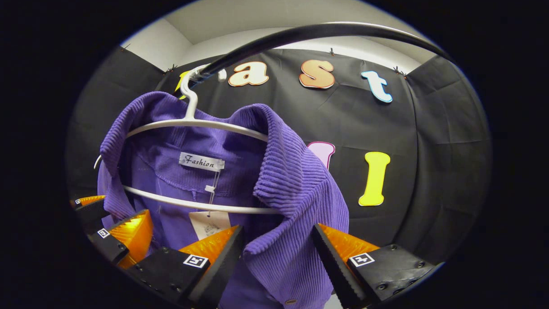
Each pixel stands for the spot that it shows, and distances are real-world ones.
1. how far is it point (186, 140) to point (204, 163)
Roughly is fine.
38 mm
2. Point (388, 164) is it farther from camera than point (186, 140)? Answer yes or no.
yes
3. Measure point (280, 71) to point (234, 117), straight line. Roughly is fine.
706 mm
